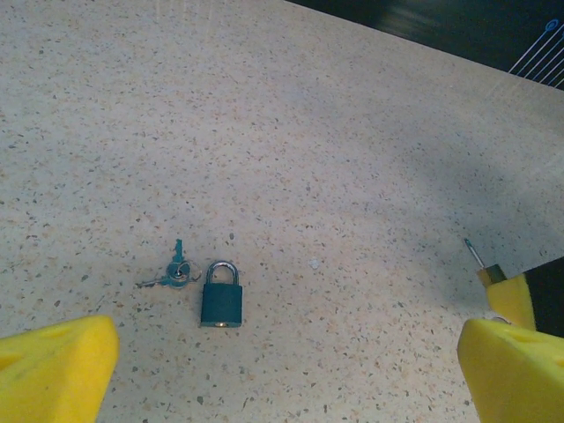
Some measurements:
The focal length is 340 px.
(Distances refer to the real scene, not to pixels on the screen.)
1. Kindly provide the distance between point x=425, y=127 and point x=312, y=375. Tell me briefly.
Approximately 326 mm.
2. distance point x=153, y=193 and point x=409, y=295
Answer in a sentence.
I get 208 mm.
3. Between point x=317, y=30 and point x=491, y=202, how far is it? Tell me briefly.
Best guess: 315 mm.
